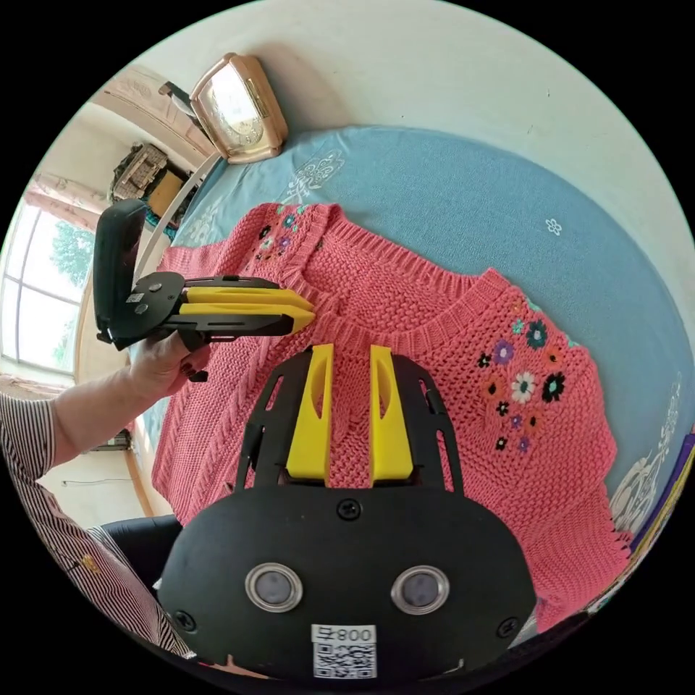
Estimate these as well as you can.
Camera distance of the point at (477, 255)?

~163 millimeters

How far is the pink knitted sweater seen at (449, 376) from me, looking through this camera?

~156 millimeters

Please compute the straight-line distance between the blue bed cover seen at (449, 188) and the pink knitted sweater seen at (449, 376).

~223 millimeters

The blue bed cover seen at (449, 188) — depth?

~179 millimeters

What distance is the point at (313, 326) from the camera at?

~204 millimeters

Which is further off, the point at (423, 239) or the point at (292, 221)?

The point at (292, 221)

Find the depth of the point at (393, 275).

~192 millimeters

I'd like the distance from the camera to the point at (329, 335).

~197 millimeters

